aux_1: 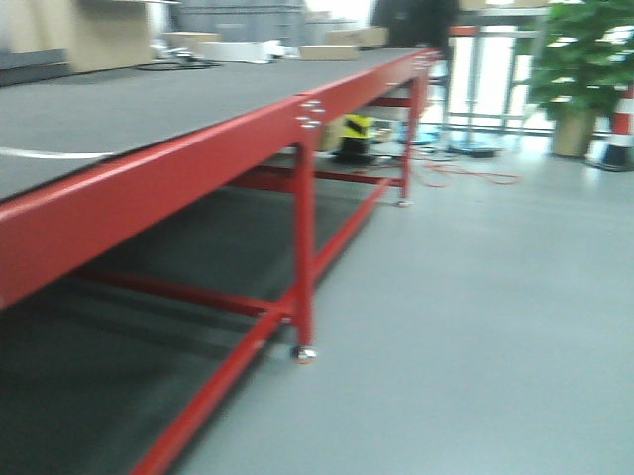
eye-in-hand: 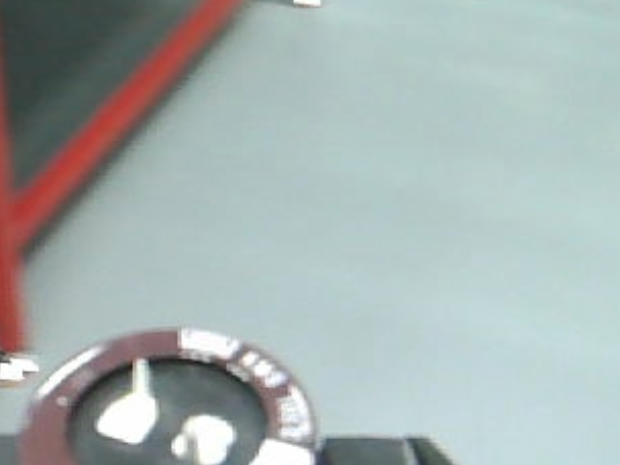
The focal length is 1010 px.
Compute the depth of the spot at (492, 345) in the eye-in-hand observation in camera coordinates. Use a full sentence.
In camera coordinates, the spot at (492, 345) in the eye-in-hand observation has a depth of 5.4 ft.
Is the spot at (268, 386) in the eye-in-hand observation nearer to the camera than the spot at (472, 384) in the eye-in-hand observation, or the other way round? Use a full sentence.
Weighing the spot at (472, 384) in the eye-in-hand observation against the spot at (268, 386) in the eye-in-hand observation for camera distance, the nearer is the spot at (268, 386) in the eye-in-hand observation.
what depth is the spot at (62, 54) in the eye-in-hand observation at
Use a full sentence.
Relative to the camera, the spot at (62, 54) in the eye-in-hand observation sits at a depth of 7.4 ft.
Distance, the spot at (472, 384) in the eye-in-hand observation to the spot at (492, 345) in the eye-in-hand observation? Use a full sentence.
The distance separating the spot at (472, 384) in the eye-in-hand observation and the spot at (492, 345) in the eye-in-hand observation is roughly 0.3 ft.
